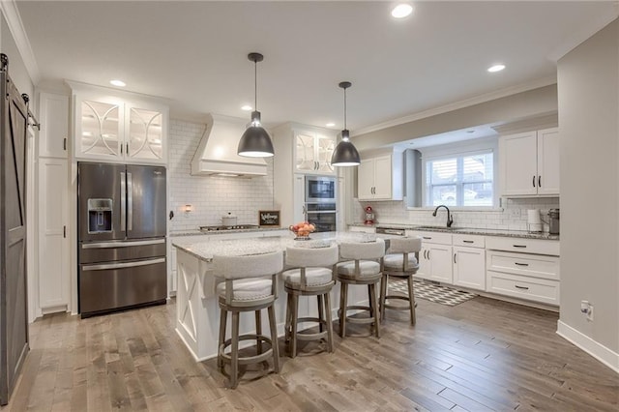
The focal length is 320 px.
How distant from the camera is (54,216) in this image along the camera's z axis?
3830 millimetres

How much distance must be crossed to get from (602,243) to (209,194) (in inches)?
196

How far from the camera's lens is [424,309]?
3918mm

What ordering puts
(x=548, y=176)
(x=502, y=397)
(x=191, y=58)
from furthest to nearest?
1. (x=548, y=176)
2. (x=191, y=58)
3. (x=502, y=397)

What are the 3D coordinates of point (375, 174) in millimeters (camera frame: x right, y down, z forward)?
(1285, -609, 6230)

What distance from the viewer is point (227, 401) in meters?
2.10

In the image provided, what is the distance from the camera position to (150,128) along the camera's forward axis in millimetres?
4250

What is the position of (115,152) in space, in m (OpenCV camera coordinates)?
(-2.40, -0.67, 3.98)

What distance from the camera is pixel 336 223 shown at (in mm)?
6109

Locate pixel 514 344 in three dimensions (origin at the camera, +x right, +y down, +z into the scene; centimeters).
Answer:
(186, 126, 292)

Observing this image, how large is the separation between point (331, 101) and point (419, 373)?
341 cm

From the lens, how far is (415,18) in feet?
8.16

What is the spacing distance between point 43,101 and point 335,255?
386 centimetres

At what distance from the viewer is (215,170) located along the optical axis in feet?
16.2

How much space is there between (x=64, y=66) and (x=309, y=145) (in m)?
3.53

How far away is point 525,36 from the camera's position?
2770 mm

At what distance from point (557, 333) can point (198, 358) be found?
337 centimetres

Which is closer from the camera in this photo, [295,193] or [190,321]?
[190,321]

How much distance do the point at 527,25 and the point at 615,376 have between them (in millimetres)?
2768

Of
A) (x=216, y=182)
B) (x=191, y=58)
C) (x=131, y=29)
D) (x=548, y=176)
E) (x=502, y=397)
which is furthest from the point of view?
(x=216, y=182)

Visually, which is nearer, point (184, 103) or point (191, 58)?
point (191, 58)

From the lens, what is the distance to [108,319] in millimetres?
3678

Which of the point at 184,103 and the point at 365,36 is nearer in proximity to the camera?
the point at 365,36
